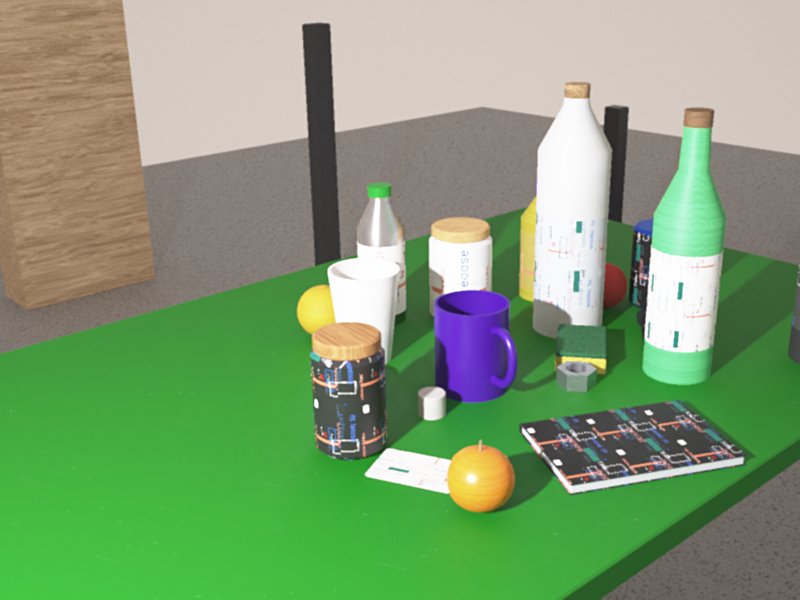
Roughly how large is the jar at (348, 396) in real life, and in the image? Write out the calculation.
Physical span ≈ 13.4 cm
Opposite edges: (346, 321), (351, 459)
Span in the image = sqrt((351 - 346)^2 + (459 - 321)^2) = 138 px
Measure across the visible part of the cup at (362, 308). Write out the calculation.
Physical span ≈ 7.1 cm
Opposite edges: (334, 306), (394, 312)
Span in the image = sqrt((394 - 334)^2 + (312 - 306)^2) = 60 px
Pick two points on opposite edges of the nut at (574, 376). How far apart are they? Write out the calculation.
Physical span ≈ 4.4 cm
Opposite edges: (556, 376), (596, 376)
Span in the image = 596 - 556 = 40 px
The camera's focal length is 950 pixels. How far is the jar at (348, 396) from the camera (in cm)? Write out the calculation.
Distance from the camera = focal length * physical span / span in the image = 950 * 13.4 / 138 = 92.2 cm
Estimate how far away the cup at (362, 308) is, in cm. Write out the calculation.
Distance from the camera = focal length * physical span / span in the image = 950 * 7.1 / 60 = 112.4 cm
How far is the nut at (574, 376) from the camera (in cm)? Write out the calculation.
Distance from the camera = focal length * physical span / span in the image = 950 * 4.4 / 40 = 104.5 cm
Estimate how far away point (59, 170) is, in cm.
331.5
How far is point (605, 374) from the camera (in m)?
1.099
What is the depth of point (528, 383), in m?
1.081
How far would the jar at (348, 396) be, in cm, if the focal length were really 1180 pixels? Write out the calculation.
Distance from the camera = focal length * physical span / span in the image = 1180 * 13.4 / 138 = 114.6 cm
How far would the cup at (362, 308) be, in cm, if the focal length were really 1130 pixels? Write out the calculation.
Distance from the camera = focal length * physical span / span in the image = 1130 * 7.1 / 60 = 133.7 cm
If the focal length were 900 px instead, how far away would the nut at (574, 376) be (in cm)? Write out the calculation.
Distance from the camera = focal length * physical span / span in the image = 900 * 4.4 / 40 = 99.0 cm
